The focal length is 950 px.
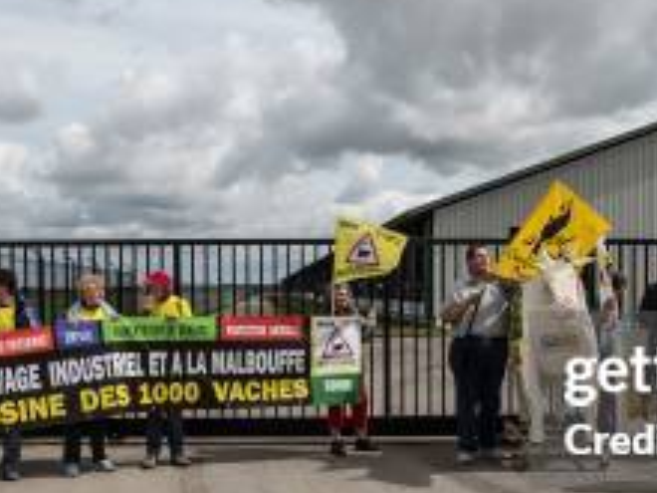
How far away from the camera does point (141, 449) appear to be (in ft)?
34.7

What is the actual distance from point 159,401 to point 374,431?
2.67 metres

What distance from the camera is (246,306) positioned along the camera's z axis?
10627mm

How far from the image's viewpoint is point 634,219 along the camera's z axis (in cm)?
2701

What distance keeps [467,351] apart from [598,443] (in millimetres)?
1481

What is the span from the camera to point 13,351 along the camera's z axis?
9110mm

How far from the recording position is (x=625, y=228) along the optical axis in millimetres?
26716

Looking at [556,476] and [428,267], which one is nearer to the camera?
[556,476]

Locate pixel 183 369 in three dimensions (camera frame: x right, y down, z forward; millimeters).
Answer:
(-1452, 1238, 9641)

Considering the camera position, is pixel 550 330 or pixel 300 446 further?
pixel 300 446

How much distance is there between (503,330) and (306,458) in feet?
7.80

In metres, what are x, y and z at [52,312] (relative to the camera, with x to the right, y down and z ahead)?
(-2.98, 0.71, 10.37)

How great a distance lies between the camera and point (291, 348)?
9.93 metres

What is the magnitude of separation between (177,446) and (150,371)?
2.58ft

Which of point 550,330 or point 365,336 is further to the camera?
point 365,336

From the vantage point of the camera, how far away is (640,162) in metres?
27.4

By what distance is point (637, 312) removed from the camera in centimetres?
1009

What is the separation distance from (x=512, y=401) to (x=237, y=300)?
3170 millimetres

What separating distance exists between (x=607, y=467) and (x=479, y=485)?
1.52 metres

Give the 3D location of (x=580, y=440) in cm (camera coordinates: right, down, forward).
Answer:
(238, 182, 882)

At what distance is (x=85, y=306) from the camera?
947 cm
